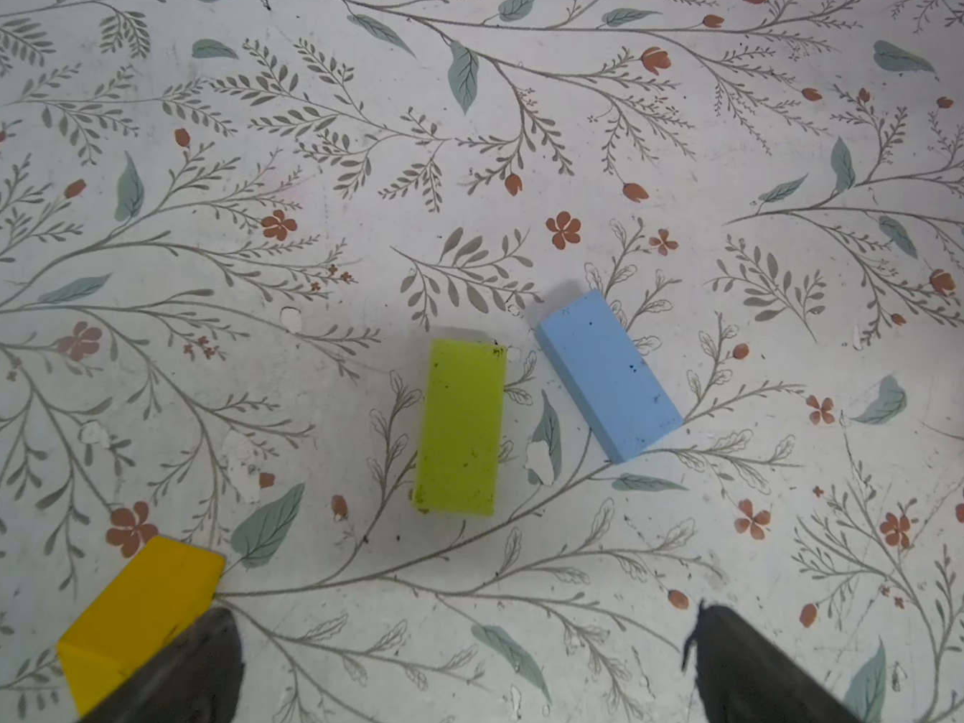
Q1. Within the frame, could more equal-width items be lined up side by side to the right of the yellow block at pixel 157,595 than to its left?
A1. yes

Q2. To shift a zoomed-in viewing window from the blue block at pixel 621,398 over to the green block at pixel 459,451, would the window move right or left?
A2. left

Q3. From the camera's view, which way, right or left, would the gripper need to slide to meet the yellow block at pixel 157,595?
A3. left

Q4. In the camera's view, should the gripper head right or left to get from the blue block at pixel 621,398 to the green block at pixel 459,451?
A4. left

